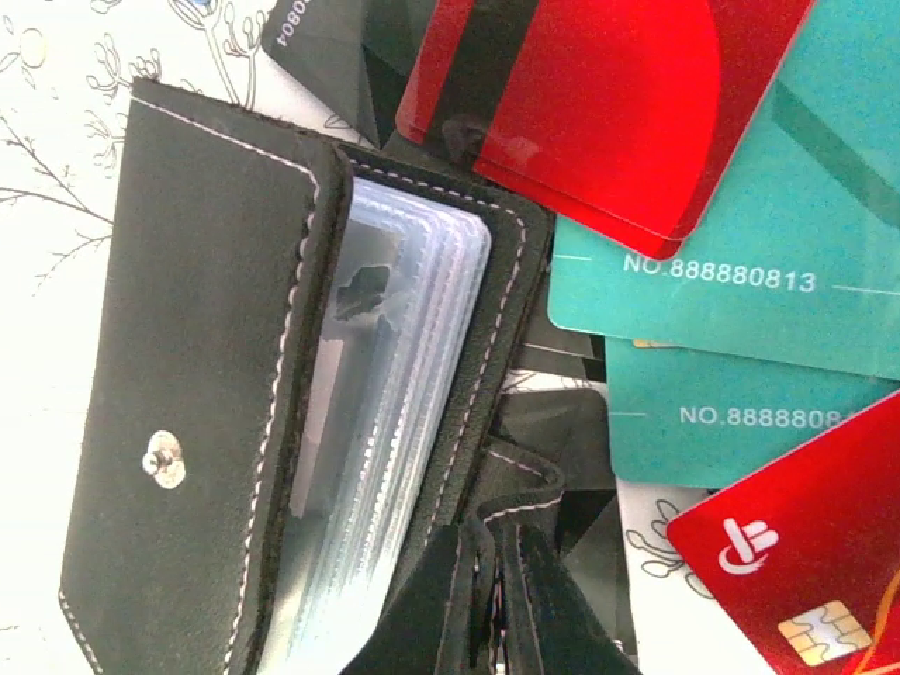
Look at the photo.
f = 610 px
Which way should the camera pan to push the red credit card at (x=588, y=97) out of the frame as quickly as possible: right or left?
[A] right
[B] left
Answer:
B
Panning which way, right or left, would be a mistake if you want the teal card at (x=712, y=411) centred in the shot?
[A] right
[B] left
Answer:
B
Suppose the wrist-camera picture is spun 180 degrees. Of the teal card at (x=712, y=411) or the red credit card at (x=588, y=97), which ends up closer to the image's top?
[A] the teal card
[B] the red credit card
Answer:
A
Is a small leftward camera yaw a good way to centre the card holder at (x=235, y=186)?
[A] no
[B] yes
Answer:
B
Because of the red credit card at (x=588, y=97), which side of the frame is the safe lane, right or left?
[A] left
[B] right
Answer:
A
